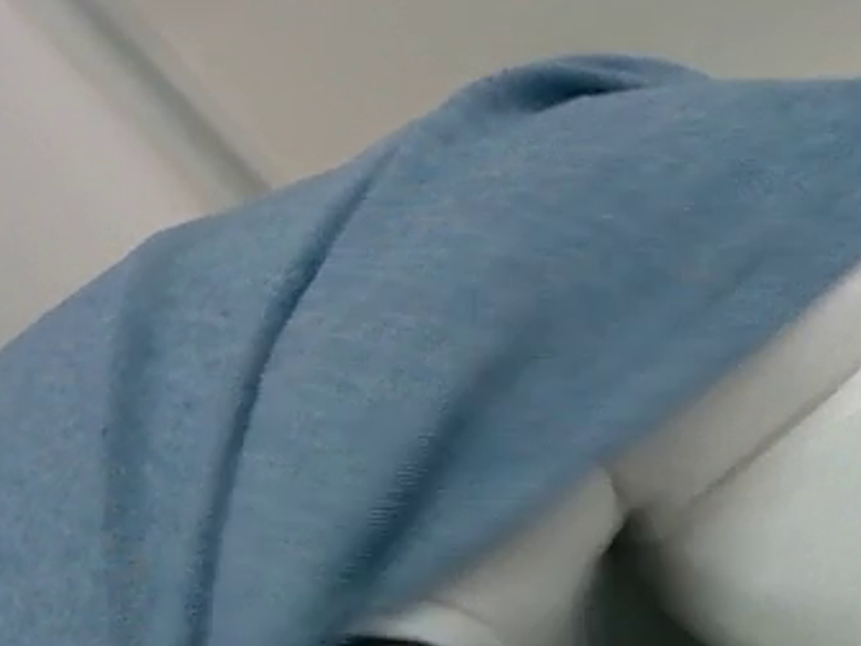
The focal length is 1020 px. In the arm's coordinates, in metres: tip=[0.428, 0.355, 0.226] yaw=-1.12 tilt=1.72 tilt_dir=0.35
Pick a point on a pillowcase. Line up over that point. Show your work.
Pillowcase: at (393, 355)
Going straight down, the gripper lands at: (545, 544)
Offset right in the picture ~ 0.012 m (measured parallel to the ground, though from here the point appears left of the landing spot)
Offset up in the picture ~ -0.015 m (measured parallel to the ground, though from here the point appears above the landing spot)
Picture right, in the arm's axes = (cos(yaw), sin(yaw)) = (cos(-1.12), sin(-1.12)) = (0.436, -0.900)
Picture up, in the arm's axes = (-sin(yaw), cos(yaw)) = (0.900, 0.436)
Move = offset right * picture right + offset up * picture up = 0.012 * (0.436, -0.900) + (-0.015) * (0.900, 0.436) = (-0.008, -0.017) m
Target = tip + move = (0.428, 0.355) + (-0.008, -0.017) = (0.420, 0.338) m
Length of the move = sqrt((-0.008)**2 + (-0.017)**2) = 0.019 m
Lined up to begin with (within 0.02 m)? 0.019 < 0.02, so yes
